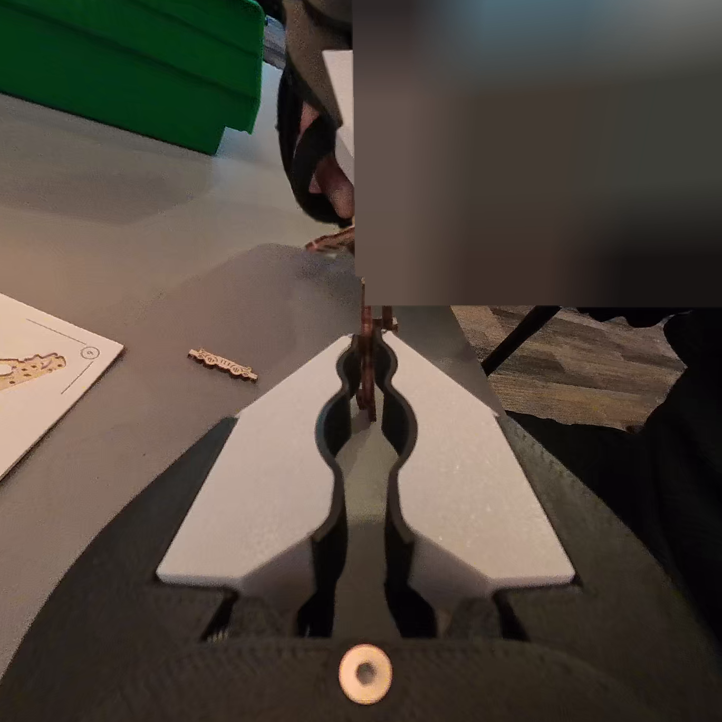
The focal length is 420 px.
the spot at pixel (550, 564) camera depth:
63 millimetres.
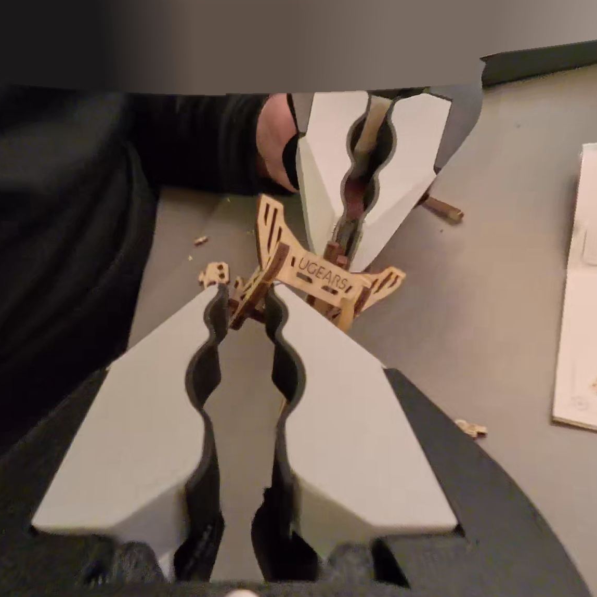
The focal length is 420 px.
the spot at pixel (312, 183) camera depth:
185 millimetres.
